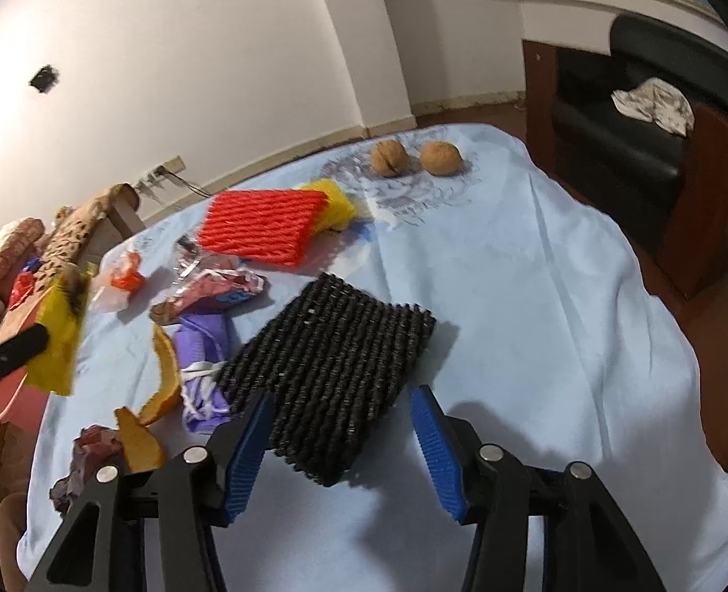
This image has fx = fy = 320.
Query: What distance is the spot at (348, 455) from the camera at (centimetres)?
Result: 11.4 cm
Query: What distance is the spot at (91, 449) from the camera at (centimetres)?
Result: 12.4 cm
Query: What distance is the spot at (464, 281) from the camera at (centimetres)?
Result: 18.7 cm
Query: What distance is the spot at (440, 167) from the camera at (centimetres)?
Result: 25.9 cm
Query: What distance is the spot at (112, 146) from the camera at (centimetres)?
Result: 120.1 cm
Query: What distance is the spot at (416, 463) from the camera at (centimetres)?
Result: 12.6 cm
